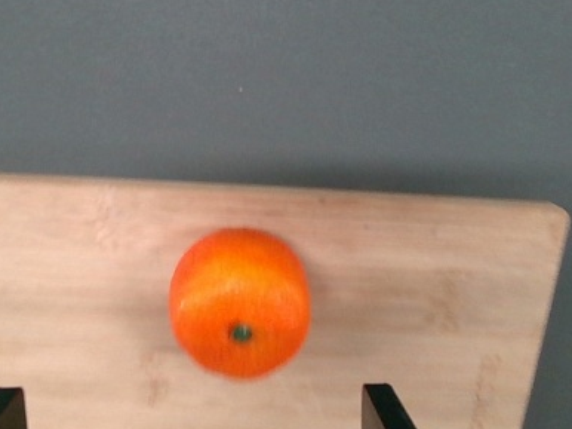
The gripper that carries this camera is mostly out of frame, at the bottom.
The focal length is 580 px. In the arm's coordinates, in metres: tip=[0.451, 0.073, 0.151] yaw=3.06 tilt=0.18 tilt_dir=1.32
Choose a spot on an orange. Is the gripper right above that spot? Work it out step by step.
Orange: at (239, 291)
Where the gripper would land: (214, 294)
Error right in the image ≈ 0.011 m
Error up in the image ≈ 0.001 m
Image right, in the arm's axes = (cos(yaw), sin(yaw)) = (cos(3.06), sin(3.06)) = (-0.997, 0.082)
Image up, in the arm's axes = (-sin(yaw), cos(yaw)) = (-0.082, -0.997)
Move = error right * image right + error up * image up = 0.011 * (-0.997, 0.082) + 0.001 * (-0.082, -0.997) = (-0.011, 0.000) m
Target = tip + move = (0.451, 0.073) + (-0.011, 0.000) = (0.440, 0.073) m
Distance to move = sqrt((-0.011)^2 + 0.000^2) = 0.011 m
Lined up (within 0.02 m)? 0.011 < 0.02, so yes
